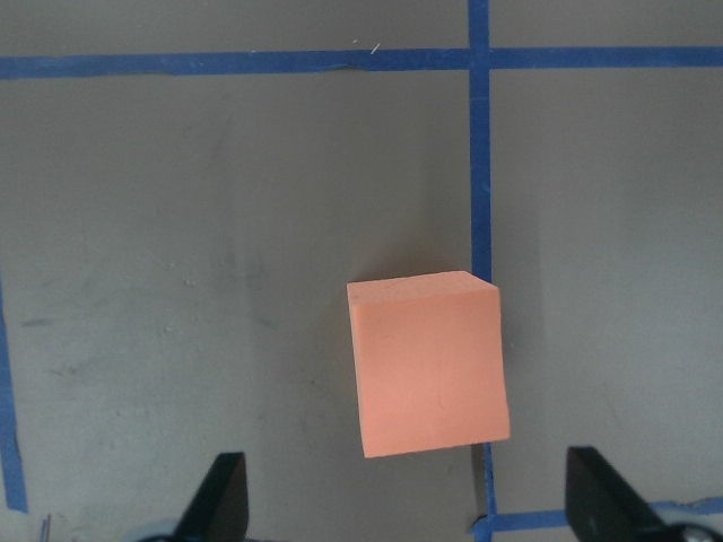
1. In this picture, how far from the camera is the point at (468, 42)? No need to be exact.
25 cm
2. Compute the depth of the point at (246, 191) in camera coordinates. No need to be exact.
25 cm
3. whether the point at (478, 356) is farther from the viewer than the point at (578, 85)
no
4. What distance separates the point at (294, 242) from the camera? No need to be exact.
25 cm
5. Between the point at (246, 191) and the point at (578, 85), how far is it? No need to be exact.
17 cm
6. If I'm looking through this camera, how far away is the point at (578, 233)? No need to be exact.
26 cm
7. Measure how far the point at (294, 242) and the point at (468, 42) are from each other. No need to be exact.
12 cm
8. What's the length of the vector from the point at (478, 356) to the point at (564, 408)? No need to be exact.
10 cm
